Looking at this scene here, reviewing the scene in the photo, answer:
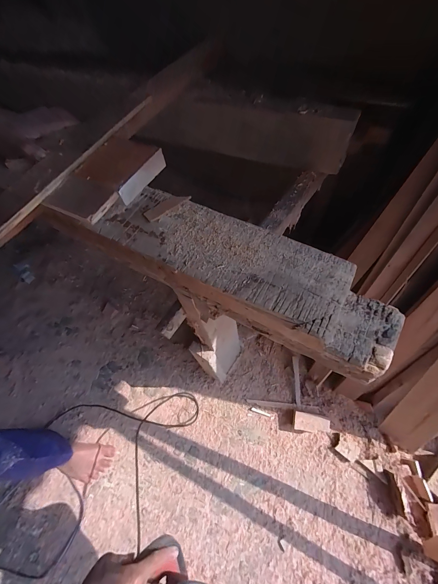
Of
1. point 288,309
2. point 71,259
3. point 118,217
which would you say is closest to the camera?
point 288,309

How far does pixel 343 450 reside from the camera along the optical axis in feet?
2.67

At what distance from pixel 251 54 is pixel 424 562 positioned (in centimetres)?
137.8

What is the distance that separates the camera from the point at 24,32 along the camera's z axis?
3.044 ft

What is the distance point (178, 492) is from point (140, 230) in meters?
0.83

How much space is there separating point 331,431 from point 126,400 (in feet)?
2.39

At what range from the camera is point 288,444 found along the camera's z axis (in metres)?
0.85

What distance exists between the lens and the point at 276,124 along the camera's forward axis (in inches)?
23.88

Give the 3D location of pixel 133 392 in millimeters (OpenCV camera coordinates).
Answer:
(-321, 376, 967)

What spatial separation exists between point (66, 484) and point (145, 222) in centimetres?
91.7

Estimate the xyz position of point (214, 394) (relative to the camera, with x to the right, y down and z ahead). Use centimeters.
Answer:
(-1.7, 37.3, 93.8)

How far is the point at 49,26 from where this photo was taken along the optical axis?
911 mm

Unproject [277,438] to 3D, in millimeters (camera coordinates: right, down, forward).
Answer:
(196, 489, 863)

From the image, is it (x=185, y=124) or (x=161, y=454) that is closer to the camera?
(x=185, y=124)

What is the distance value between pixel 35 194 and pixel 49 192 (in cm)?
1.9

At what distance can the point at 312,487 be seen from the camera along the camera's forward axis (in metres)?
0.79

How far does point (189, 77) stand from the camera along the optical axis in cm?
63.5

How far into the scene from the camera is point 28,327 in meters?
1.11

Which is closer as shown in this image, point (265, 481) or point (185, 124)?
point (185, 124)

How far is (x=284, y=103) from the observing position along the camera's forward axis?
24.03 inches

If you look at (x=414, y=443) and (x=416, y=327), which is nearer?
(x=416, y=327)

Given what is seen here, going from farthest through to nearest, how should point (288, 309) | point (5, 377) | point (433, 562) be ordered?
point (5, 377)
point (433, 562)
point (288, 309)

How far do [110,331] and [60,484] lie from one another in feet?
1.73
